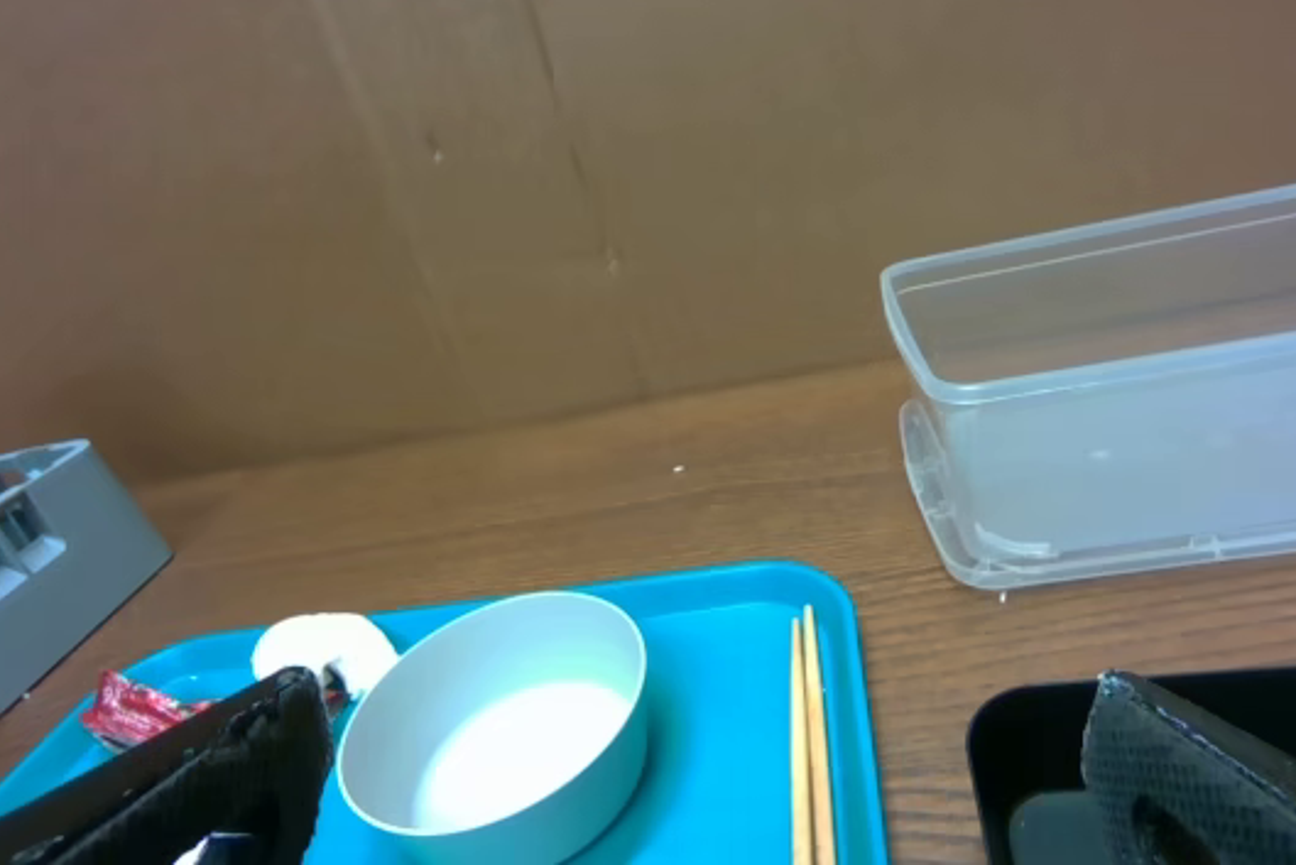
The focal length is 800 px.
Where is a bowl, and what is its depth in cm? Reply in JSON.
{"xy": [491, 758], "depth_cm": 33.7}
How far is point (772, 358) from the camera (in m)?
0.633
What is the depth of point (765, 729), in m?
0.326
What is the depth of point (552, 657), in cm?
35.9
